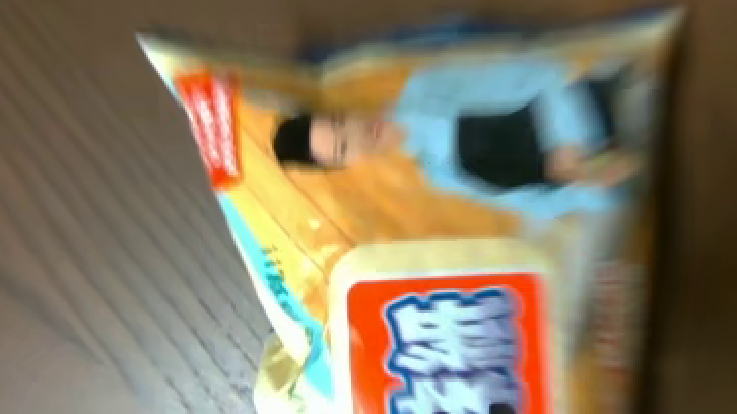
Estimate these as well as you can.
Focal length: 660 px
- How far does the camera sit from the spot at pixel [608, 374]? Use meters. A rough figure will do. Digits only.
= 0.17
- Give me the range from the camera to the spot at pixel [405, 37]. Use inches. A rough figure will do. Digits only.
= 8
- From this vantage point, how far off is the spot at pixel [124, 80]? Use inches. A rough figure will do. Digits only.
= 8
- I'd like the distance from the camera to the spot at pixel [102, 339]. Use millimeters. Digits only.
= 214
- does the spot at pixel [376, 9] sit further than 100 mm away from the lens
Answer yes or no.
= yes
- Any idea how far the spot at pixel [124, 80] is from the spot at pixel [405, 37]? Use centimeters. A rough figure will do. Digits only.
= 9
